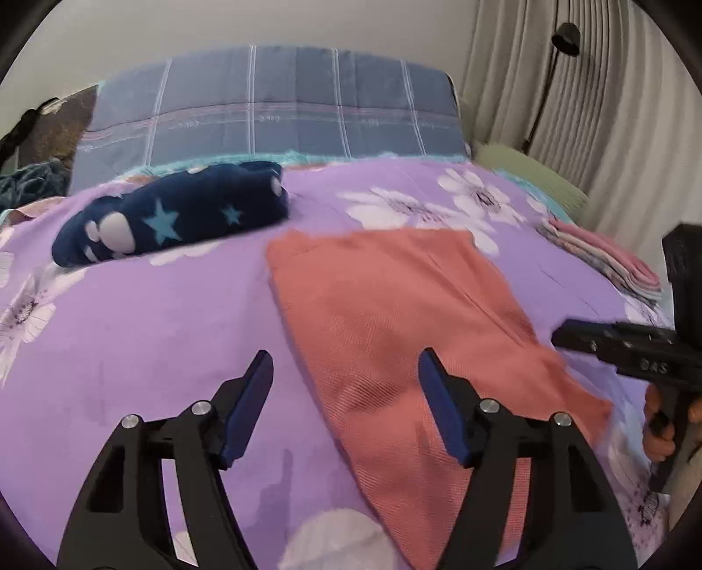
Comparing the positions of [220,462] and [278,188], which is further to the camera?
[278,188]

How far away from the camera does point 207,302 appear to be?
19.2 cm

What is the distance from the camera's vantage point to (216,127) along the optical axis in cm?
61.7

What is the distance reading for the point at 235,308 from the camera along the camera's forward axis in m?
0.188

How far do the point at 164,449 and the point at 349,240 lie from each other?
0.203 meters

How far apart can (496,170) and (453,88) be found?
0.508m

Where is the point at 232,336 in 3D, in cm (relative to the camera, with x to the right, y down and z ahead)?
(-7.9, 3.6, 17.0)

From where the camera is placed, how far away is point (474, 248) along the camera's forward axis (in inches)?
10.47

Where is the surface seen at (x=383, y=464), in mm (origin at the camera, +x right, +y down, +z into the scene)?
(18, 92, 115)

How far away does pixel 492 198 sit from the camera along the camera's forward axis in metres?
0.596

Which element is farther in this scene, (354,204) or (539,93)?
(539,93)

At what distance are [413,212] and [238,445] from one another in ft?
1.113

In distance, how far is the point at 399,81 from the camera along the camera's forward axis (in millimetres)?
854

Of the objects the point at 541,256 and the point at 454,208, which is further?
the point at 454,208

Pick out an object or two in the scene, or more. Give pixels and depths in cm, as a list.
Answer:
- grey checked pillow [272,109]: 68.7 cm
- salmon-red knitted garment [395,316]: 17.5 cm
- purple flowered bedspread [153,316]: 17.5 cm

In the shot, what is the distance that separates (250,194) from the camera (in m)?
0.277

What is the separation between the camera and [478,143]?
45.19 inches

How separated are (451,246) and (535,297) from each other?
11.4cm
